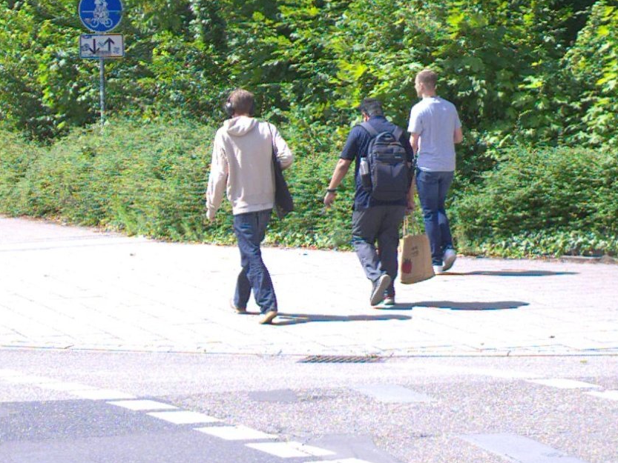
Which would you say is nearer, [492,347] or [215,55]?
[492,347]

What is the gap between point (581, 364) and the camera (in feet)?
53.5

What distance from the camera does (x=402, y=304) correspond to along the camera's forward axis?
19741 millimetres

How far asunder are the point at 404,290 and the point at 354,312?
44 cm

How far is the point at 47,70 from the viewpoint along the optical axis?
39.0 meters

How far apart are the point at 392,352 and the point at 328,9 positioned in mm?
11199

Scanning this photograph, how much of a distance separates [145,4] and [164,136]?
3.15 meters

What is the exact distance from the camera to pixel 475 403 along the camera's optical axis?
13.3 meters

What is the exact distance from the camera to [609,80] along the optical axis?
2532cm

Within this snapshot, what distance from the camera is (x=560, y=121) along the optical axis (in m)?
25.1

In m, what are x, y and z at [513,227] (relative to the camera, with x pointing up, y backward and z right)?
(0.03, -24.43, 1.96)

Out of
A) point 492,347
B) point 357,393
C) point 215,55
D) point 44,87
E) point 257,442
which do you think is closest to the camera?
point 257,442

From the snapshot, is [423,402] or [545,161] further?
[545,161]

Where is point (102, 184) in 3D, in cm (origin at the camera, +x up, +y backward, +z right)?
(59, -3235, -262)

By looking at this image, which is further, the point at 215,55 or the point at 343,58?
the point at 215,55

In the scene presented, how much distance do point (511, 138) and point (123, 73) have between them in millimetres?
12245

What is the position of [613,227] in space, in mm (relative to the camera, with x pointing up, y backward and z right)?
(33, -23981, 2863)

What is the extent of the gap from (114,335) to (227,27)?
45.2ft

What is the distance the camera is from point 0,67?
145ft

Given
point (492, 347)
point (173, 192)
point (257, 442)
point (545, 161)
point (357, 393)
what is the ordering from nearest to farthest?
point (257, 442) < point (357, 393) < point (492, 347) < point (545, 161) < point (173, 192)

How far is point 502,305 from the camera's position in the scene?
65.6 feet

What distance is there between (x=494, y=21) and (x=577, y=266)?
3.10 meters

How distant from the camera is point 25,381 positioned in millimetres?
15216
